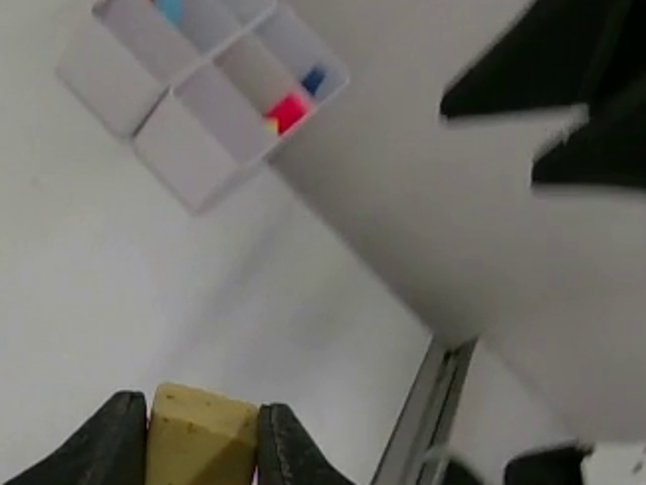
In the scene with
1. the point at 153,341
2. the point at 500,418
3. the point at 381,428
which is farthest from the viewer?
the point at 500,418

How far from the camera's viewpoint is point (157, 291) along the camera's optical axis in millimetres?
616

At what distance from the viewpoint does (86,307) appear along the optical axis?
55.7 centimetres

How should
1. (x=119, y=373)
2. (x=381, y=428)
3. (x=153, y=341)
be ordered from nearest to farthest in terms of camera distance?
(x=119, y=373) < (x=153, y=341) < (x=381, y=428)

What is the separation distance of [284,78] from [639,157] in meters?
0.482

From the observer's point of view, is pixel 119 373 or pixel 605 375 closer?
pixel 119 373

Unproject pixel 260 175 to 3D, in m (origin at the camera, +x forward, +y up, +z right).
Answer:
(0.815, 0.068, -0.066)

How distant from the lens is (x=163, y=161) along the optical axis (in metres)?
0.691

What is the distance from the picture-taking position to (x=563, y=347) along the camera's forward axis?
0.873m

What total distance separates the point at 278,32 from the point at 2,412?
0.449 m

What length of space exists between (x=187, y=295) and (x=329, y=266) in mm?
204

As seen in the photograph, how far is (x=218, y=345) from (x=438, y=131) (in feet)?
1.094

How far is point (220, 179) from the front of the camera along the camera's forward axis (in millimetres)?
676

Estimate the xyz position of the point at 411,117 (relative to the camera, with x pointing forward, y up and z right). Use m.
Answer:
(0.817, 0.124, 0.086)

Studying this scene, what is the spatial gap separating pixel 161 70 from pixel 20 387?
33.2 cm

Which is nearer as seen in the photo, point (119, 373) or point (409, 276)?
point (119, 373)

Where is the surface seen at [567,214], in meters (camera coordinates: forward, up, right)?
(0.808, 0.025, 0.239)

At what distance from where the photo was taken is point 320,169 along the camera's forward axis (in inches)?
34.33

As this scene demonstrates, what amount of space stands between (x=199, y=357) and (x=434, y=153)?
353 millimetres

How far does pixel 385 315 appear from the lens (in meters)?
0.819

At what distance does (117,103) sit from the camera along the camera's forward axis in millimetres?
678

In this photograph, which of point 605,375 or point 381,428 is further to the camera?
point 605,375

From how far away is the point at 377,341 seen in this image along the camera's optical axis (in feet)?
2.571
